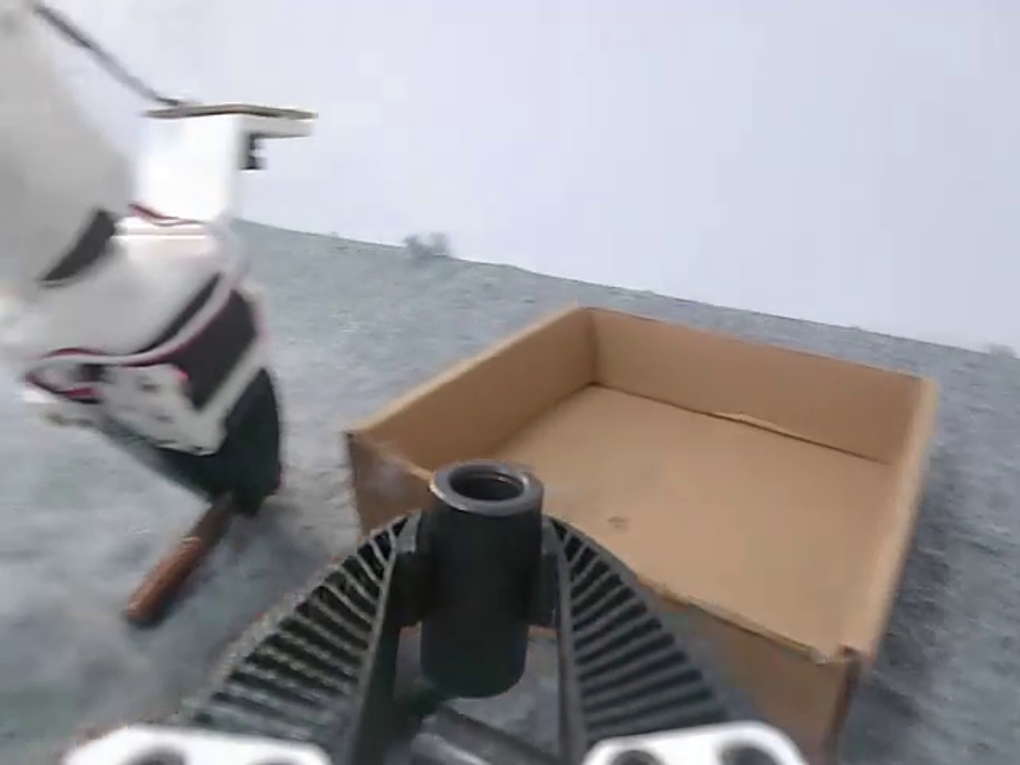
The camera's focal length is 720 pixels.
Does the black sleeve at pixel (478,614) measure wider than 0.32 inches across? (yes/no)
yes
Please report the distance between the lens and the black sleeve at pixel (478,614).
approximately 4 inches
